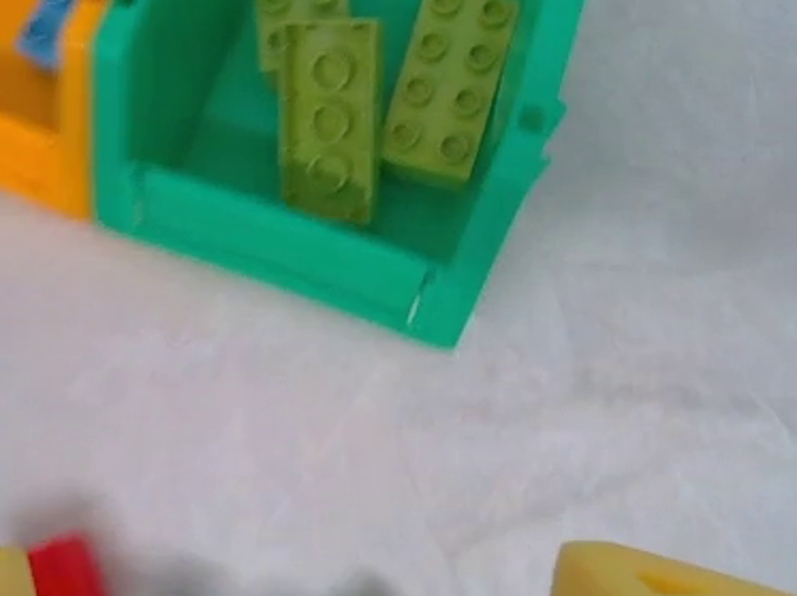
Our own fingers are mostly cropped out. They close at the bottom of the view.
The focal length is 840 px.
> In the approach direction, what's the distance between the fingertips and the green bin at pixel column 308, row 238? Answer in a sentence.
To be level with the green bin at pixel column 308, row 238, the gripper must still advance 15.6 cm.
> Could you work out how far sideways the hand has to go to line up with the green bin at pixel column 308, row 238? Answer in a sentence.
Laterally, the green bin at pixel column 308, row 238 lies away from the gripper tips by 0.7 cm to the right.
